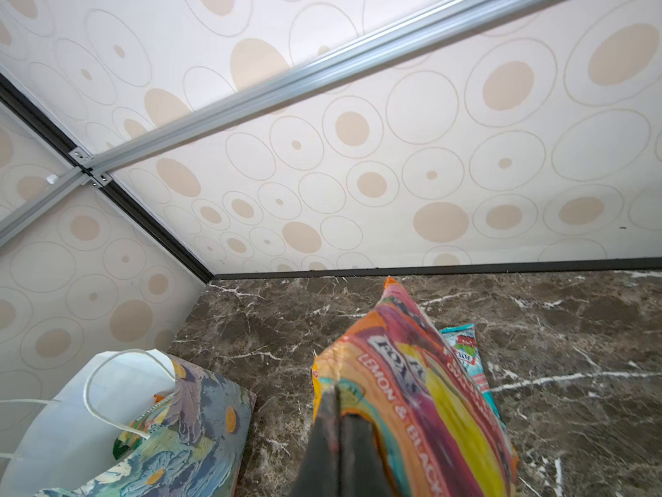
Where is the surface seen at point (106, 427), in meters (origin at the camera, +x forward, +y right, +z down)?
(0.449, -0.350, 0.262)

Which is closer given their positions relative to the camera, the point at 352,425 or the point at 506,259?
the point at 352,425

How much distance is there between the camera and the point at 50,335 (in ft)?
2.101

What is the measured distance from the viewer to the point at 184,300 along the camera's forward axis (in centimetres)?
91.9

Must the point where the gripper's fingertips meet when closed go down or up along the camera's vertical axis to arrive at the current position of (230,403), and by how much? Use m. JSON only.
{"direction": "down", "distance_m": 0.193}

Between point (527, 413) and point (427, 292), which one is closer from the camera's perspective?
point (527, 413)

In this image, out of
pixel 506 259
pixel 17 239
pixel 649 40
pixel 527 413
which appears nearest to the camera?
pixel 649 40

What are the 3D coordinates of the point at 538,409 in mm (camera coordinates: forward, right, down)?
(385, 296, 214)

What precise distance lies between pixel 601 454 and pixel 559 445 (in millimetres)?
42

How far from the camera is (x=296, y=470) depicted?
470 millimetres

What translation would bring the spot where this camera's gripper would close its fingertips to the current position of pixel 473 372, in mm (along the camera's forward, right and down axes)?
(325, 217, 129)

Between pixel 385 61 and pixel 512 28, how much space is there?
14.6cm

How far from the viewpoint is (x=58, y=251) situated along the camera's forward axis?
66.0cm

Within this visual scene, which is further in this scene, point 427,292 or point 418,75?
point 427,292

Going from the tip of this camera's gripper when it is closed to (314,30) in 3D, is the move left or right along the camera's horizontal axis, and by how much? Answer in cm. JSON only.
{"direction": "left", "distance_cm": 2.4}

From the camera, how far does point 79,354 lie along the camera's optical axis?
680 mm

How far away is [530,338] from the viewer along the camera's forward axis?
0.445m

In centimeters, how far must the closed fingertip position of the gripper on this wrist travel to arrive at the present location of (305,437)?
48.1

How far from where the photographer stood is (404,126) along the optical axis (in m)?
0.432

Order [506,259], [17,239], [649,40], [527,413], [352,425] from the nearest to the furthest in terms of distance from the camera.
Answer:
[352,425]
[649,40]
[527,413]
[506,259]
[17,239]

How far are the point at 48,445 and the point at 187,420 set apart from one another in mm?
212

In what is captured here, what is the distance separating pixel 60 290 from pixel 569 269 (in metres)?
1.075

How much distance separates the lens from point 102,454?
0.436 m

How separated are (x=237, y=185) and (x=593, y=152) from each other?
2.087 feet

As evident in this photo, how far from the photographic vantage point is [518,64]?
1.100 feet

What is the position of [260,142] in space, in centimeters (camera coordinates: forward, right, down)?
(53.1, -13.4, -18.9)

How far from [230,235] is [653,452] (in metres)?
0.855
